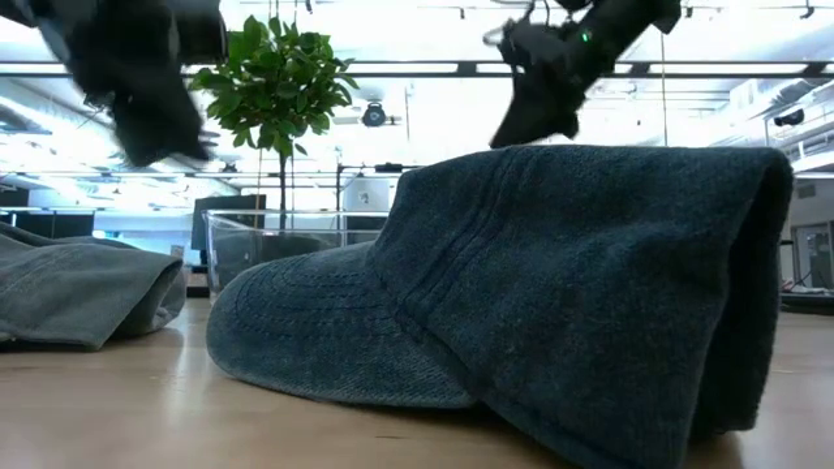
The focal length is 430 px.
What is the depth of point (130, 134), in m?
0.300
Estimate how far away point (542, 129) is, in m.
0.462
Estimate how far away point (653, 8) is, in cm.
40.9
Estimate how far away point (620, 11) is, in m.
0.406
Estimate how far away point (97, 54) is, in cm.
24.6
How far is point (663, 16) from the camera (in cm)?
41.7
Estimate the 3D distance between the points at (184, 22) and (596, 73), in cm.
36.9
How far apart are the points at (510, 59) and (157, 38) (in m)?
0.355
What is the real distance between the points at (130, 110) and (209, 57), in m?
0.076
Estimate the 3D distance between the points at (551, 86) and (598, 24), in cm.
8.0
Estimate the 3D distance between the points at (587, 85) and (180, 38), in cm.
36.8
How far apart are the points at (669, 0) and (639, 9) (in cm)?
2.9
